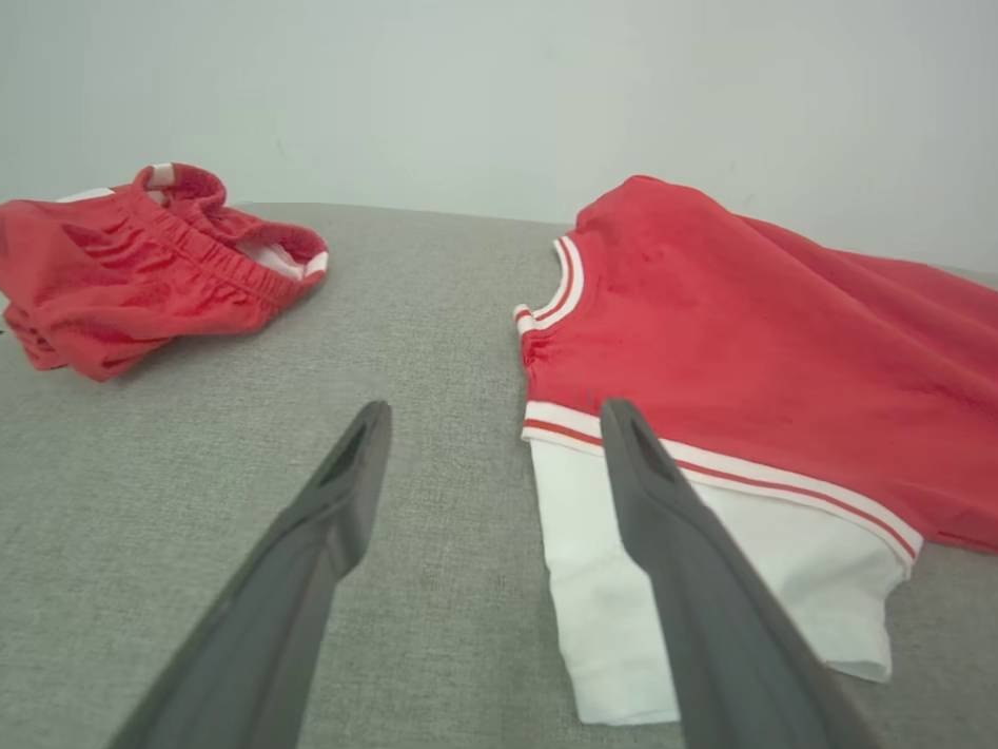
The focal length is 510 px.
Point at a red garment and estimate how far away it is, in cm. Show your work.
Pixel: (121, 267)
Opposite edges: (8, 307), (267, 221)
Apparent size = √((267 - 8)² + (307 - 221)²) = 273 px
True size ≈ 14.4 cm
Depth = focal length · true size / apparent size = 510 · 14.4 / 273 = 26.9 cm
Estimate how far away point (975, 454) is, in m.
0.233
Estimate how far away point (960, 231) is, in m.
0.615
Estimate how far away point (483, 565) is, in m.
0.193
